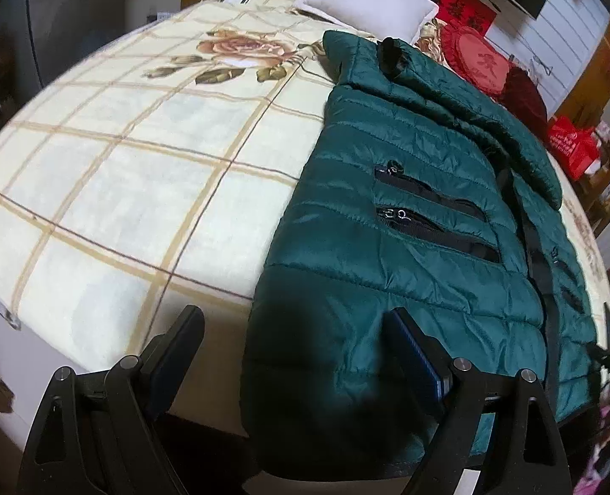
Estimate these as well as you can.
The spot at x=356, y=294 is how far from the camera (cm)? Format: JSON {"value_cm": 11.9}
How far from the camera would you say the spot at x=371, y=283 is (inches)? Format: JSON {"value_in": 4.9}
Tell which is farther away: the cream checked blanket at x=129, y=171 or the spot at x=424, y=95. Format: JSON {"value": "spot at x=424, y=95"}
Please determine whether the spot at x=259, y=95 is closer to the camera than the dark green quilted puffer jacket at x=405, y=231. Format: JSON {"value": false}
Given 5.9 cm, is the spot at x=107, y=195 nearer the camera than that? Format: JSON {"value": false}
